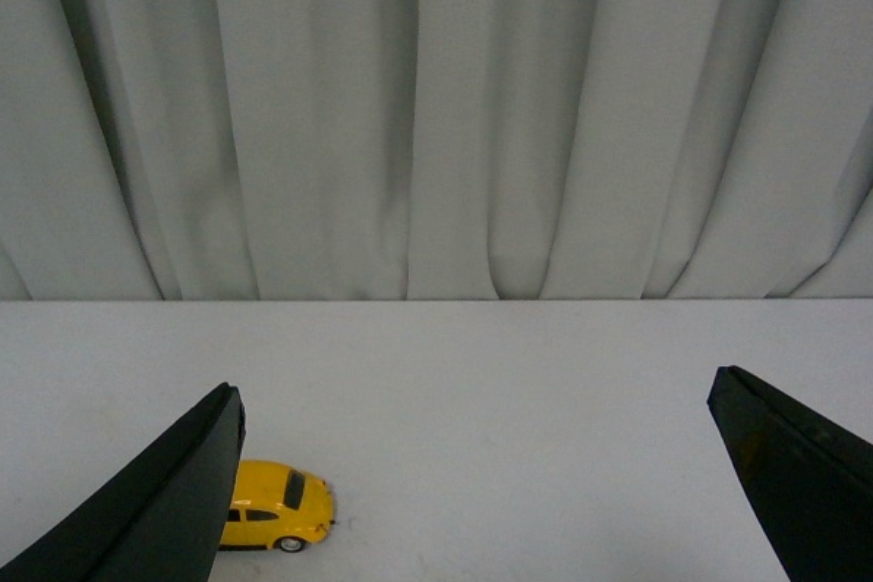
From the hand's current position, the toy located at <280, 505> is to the left.
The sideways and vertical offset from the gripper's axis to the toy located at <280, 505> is 0.079 m left and 0.218 m down.
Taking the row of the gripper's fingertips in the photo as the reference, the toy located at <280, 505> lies below it.
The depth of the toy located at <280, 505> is 0.330 m.
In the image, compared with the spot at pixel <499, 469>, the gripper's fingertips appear higher.
